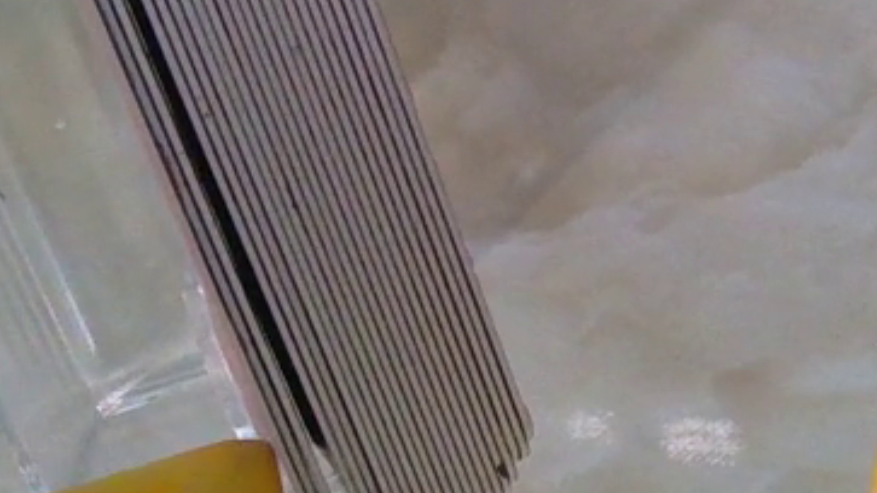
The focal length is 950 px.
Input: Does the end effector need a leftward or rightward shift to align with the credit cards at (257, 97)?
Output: Pretty sure it's left.
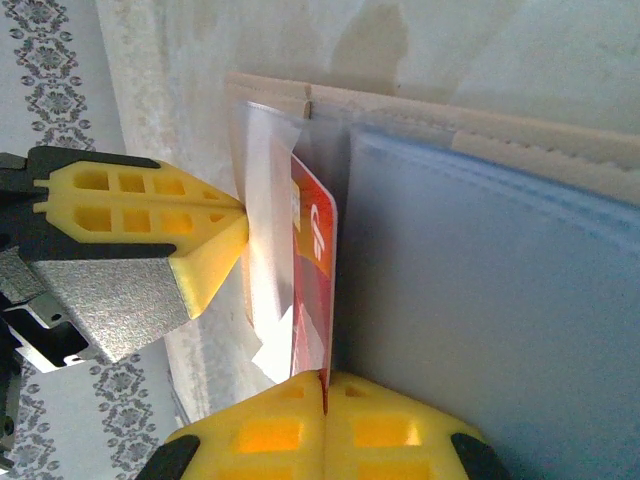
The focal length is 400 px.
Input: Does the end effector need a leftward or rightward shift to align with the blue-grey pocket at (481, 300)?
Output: Pretty sure it's right.
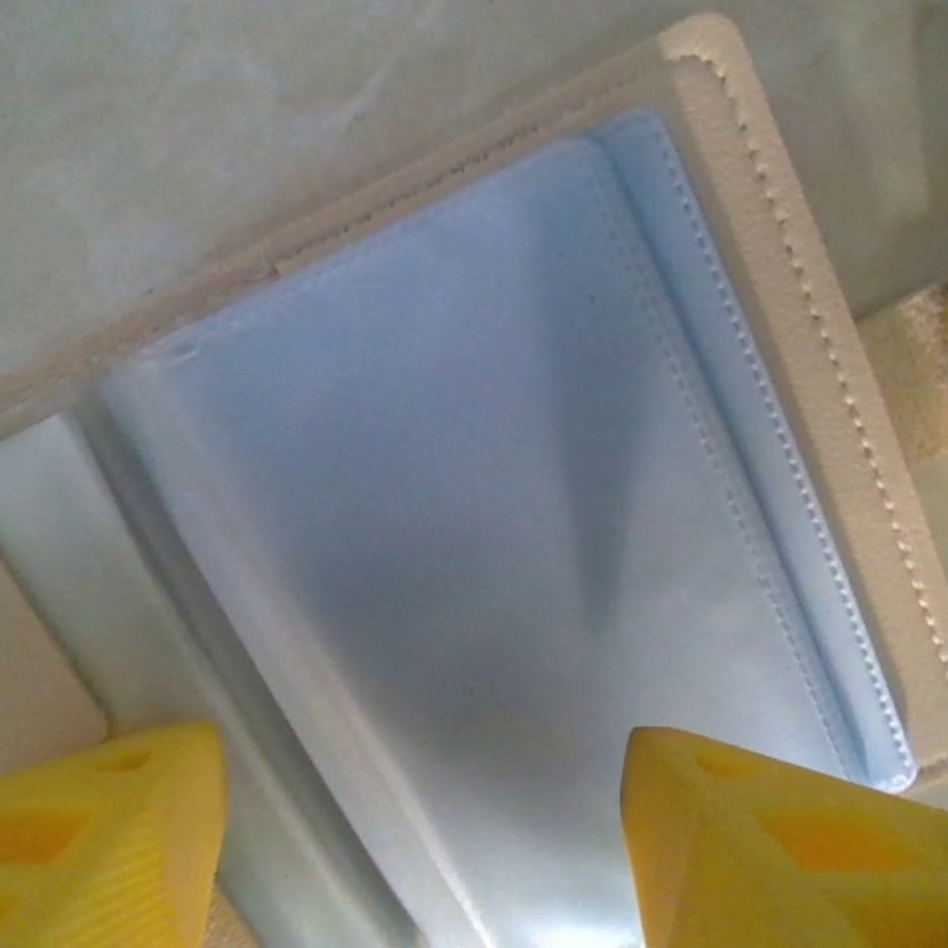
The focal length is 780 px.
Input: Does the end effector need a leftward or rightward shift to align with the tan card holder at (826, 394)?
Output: Pretty sure it's right.
